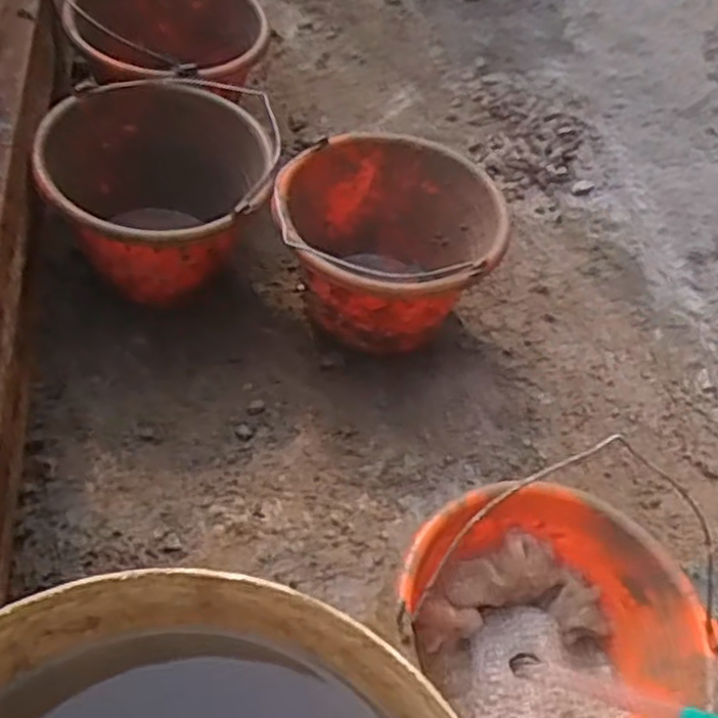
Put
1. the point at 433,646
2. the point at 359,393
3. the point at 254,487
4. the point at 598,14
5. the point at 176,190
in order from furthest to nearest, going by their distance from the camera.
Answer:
the point at 598,14 → the point at 176,190 → the point at 359,393 → the point at 254,487 → the point at 433,646

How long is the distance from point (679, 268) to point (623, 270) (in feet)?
0.23

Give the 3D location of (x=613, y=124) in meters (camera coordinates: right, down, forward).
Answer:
(0.375, -0.347, 1.181)

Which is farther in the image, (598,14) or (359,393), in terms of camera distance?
(598,14)

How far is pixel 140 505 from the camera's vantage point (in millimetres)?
768

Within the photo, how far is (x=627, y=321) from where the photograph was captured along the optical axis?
0.98 metres

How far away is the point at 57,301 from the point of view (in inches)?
35.34

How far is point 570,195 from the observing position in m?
1.10

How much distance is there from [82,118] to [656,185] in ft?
2.45

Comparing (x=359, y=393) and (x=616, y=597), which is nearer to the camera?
(x=616, y=597)

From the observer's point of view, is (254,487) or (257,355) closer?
(254,487)

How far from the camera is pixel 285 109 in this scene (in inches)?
46.39

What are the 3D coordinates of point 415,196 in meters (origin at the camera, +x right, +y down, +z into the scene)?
(0.068, -0.194, 0.956)

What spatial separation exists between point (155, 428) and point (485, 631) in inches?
15.04

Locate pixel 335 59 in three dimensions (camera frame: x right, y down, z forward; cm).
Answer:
(-3.7, -47.6, 126.9)

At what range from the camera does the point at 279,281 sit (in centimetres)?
99.1

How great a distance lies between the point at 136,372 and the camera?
869 mm

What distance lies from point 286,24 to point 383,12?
170 millimetres

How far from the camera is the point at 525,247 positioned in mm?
1049

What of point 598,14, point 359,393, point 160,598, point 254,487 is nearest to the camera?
point 160,598

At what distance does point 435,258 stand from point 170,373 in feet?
1.12

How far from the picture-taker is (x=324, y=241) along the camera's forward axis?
3.188 feet

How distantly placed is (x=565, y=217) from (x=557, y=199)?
32 millimetres
